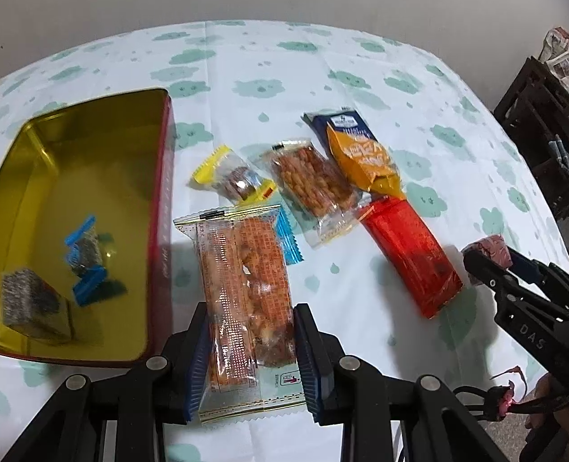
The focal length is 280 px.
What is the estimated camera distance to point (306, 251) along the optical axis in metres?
0.215

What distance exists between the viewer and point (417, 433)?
0.054 metres

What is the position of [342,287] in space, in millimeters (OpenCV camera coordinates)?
(44, 43, 204)

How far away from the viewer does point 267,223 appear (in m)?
0.124

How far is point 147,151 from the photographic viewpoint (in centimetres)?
23.6

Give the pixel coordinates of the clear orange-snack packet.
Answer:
(247, 290)

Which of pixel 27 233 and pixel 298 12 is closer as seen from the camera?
pixel 27 233

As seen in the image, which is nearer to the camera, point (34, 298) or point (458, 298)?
point (34, 298)

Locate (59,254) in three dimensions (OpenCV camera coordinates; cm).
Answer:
(-18.7, 1.9, 17.5)

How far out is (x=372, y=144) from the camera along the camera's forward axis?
0.729 feet

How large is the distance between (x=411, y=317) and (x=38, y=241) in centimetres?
33.1

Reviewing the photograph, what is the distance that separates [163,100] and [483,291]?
0.367 meters

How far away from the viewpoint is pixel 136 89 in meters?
0.287

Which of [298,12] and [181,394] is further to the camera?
[298,12]

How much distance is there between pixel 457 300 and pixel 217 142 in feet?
0.895

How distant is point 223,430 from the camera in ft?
0.464

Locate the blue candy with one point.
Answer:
[286,237]

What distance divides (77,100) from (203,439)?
1.356 ft

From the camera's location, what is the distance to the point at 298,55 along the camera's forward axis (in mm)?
374

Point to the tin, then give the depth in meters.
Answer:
[161, 223], 0.169 meters
